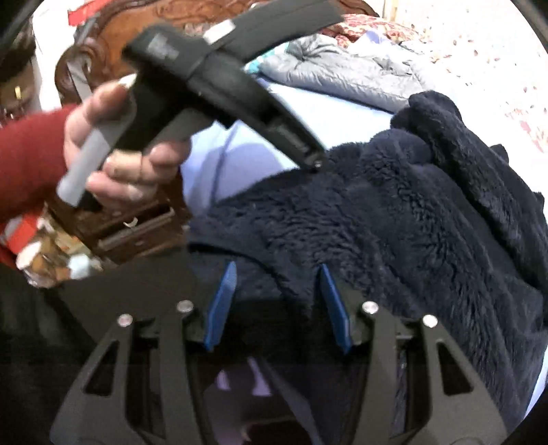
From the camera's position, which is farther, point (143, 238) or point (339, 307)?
point (143, 238)

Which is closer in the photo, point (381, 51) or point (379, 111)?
point (379, 111)

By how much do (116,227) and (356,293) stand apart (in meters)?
0.766

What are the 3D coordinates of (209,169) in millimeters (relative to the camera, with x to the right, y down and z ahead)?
(-87, -61, 261)

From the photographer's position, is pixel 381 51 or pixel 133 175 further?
pixel 381 51

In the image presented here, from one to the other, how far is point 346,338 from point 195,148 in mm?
320

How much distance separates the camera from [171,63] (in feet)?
0.229

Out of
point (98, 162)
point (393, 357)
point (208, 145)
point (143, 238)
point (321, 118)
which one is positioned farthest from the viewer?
point (143, 238)

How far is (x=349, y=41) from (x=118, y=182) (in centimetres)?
88.4

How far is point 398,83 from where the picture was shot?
0.389 m

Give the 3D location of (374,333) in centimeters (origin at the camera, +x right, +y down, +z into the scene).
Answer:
(3.4, 4.1, 6.0)

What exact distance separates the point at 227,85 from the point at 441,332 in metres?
0.143

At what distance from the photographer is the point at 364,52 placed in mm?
547

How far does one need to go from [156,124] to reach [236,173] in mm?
163

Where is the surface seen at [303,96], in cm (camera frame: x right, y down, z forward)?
(6.4, -28.7, 44.3)

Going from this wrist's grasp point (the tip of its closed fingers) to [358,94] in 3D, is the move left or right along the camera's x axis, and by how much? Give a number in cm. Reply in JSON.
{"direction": "right", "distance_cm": 18.1}

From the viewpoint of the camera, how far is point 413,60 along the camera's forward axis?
45.4 centimetres

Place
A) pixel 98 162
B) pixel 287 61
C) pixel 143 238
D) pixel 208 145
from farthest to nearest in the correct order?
pixel 143 238 → pixel 287 61 → pixel 208 145 → pixel 98 162

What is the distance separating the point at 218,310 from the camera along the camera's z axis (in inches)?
3.15

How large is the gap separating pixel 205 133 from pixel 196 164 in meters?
0.087

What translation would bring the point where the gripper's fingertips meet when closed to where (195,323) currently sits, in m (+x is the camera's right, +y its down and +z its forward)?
(-0.032, 0.005, -0.060)

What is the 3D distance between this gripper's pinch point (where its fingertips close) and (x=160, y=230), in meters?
0.684

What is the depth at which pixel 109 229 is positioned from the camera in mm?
562

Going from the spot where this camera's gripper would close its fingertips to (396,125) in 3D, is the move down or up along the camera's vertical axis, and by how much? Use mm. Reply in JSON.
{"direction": "up", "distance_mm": 158}

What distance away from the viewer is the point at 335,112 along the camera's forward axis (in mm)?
391

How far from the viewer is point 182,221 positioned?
69.8 centimetres

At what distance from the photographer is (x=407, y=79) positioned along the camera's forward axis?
0.384m
